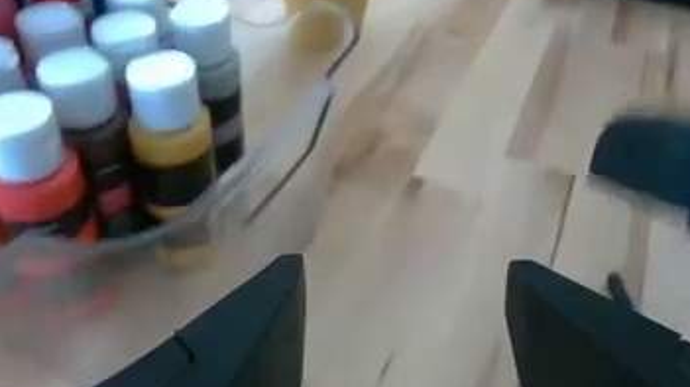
camera to the spot at pixel column 451, row 54 distance pls
1. 905 millimetres
2. 467 millimetres
3. 124 millimetres
4. 241 millimetres
2
What's the camera depth reading for the spot at pixel column 437, row 276?
1. 672 millimetres
2. 67 millimetres
3. 312 millimetres
4. 145 millimetres
3
how far away is the spot at pixel column 38, row 270 from the camera in this shot
1. 238 millimetres
2. 33 millimetres
3. 123 millimetres
4. 64 millimetres
1
